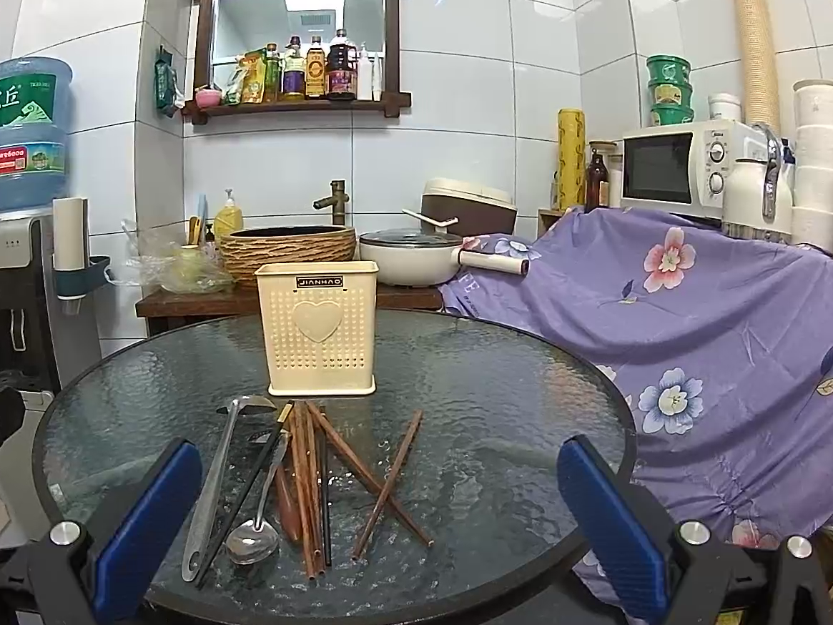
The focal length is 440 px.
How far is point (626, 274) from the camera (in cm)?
99.2
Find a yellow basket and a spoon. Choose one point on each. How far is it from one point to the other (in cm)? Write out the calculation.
Yellow basket: at (315, 306), depth ≈ 51.2 cm
Spoon: at (252, 542), depth ≈ 26.8 cm
Offset across the image ≈ 16.8 cm
Depth offset = 51.2 - 26.8 = 24.4 cm
Total distance = √(offset across the image² + depth offset²) = √(16.8² + 24.4²) = 29.6 cm
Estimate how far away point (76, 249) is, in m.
0.841
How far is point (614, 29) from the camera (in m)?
1.154
